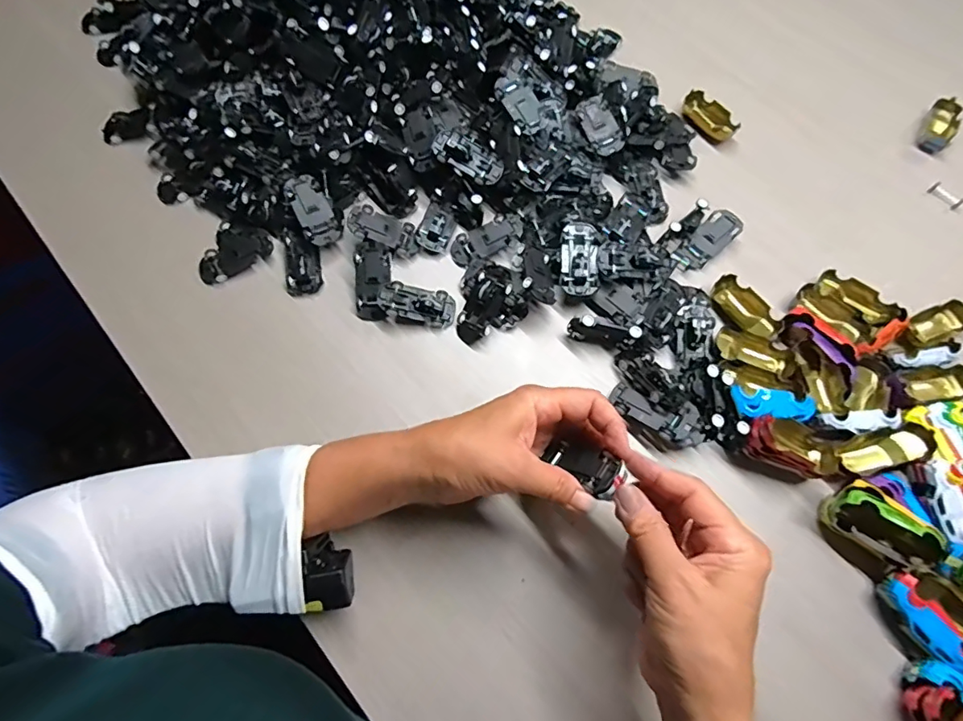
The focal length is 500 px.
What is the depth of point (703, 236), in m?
0.452
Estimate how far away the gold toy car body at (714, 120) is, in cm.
51.7
